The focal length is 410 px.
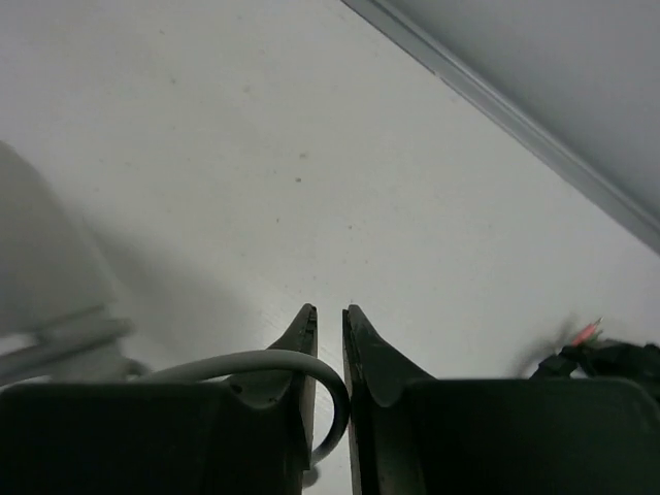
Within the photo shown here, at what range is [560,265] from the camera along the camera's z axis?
47.0 centimetres

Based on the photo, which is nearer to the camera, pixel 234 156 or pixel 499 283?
pixel 234 156

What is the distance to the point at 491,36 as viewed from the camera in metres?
0.47

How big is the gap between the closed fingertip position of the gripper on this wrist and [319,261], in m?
0.25

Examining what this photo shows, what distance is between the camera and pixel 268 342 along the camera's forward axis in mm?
376

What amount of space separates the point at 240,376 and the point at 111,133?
37.1cm

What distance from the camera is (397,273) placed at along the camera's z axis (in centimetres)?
41.8

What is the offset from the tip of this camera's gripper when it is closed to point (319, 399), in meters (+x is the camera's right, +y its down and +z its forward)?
(-0.013, 0.116, 0.228)

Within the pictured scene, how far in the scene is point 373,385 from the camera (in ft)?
0.25

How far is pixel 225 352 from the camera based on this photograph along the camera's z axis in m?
0.36

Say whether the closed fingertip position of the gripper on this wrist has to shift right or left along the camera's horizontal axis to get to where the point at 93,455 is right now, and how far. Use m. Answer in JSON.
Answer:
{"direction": "left", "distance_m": 0.016}

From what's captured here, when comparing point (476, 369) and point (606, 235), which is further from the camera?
point (606, 235)

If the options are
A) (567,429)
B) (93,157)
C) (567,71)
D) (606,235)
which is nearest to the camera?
(567,429)

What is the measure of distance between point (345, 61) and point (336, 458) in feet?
1.34

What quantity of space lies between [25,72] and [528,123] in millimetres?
544

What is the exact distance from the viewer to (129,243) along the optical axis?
36.1cm

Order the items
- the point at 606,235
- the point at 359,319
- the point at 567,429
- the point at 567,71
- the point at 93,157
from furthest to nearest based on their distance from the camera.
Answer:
the point at 606,235 > the point at 567,71 > the point at 93,157 > the point at 359,319 > the point at 567,429

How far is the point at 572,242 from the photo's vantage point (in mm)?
481

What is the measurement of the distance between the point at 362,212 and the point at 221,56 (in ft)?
0.71

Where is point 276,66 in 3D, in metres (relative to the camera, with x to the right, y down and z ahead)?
(-0.061, -0.194, 0.425)

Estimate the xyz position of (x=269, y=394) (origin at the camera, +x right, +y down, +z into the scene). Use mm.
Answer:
(-12, 25, 71)

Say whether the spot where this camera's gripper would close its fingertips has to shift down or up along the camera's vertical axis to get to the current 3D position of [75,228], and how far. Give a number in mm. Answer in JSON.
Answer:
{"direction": "up", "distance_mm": 42}

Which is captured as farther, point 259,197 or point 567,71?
point 567,71

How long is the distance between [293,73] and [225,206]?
16.3 cm

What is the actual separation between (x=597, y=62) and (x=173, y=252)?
480 millimetres

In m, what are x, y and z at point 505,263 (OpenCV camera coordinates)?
(0.191, 0.015, 0.453)

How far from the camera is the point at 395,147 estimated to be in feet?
1.46
